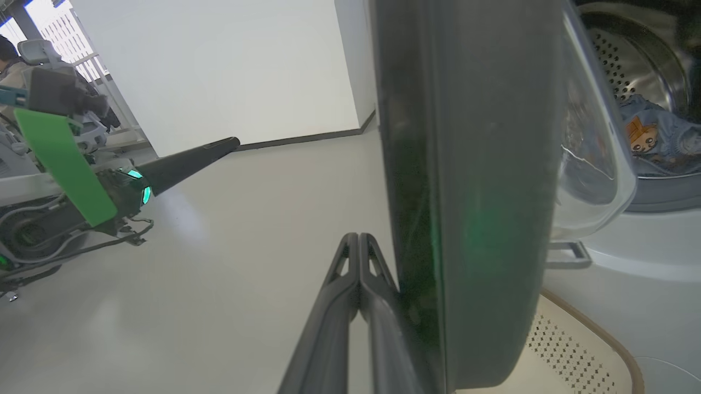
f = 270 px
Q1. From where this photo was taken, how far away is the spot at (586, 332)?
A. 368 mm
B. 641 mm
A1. A

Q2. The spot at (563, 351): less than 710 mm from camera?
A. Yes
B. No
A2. A

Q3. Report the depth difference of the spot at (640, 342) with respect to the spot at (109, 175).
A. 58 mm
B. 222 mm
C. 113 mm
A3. C

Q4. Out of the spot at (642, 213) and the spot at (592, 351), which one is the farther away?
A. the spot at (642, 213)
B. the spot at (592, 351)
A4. B

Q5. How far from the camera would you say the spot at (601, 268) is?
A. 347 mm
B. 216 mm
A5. A

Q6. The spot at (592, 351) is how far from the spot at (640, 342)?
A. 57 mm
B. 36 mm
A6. A

